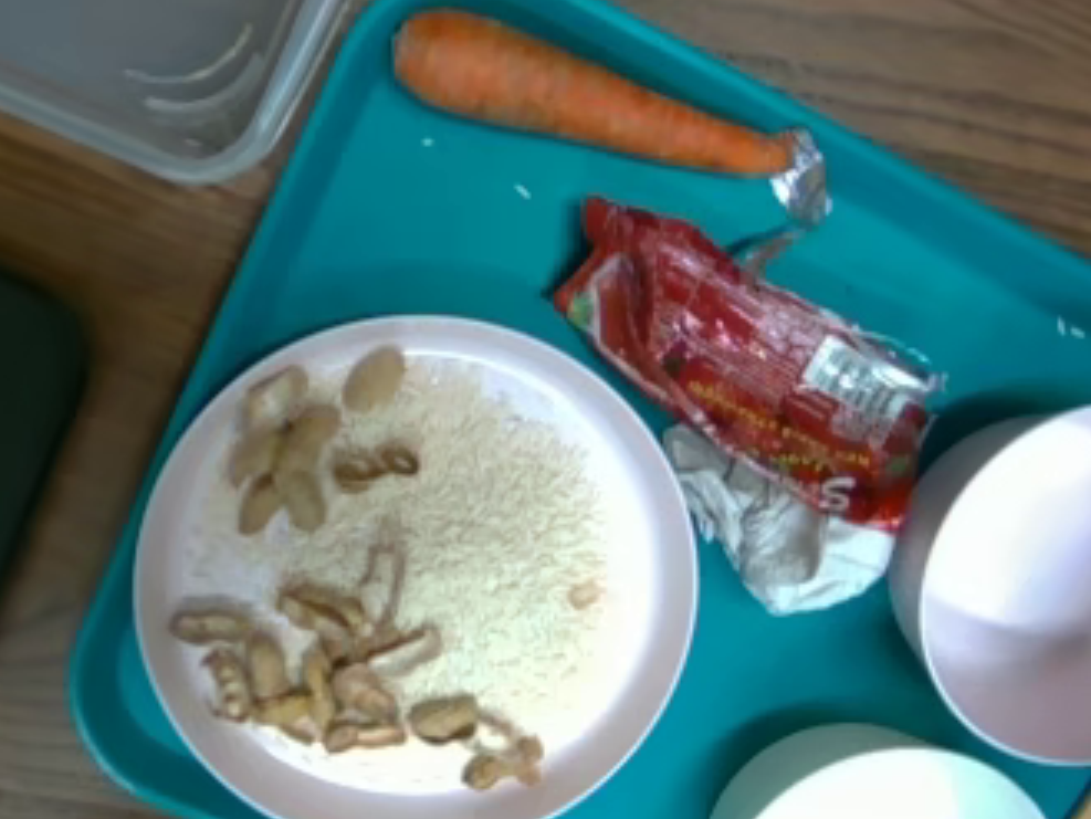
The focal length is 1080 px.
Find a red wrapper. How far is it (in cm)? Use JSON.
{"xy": [797, 389], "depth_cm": 35.2}
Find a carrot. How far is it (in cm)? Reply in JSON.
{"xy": [495, 74], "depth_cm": 31.8}
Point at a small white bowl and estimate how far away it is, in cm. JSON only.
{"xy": [827, 817], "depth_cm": 38.5}
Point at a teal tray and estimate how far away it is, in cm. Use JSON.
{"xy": [419, 223], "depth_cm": 35.0}
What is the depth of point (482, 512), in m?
0.363
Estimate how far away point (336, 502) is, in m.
0.361
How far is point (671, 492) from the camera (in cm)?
35.1
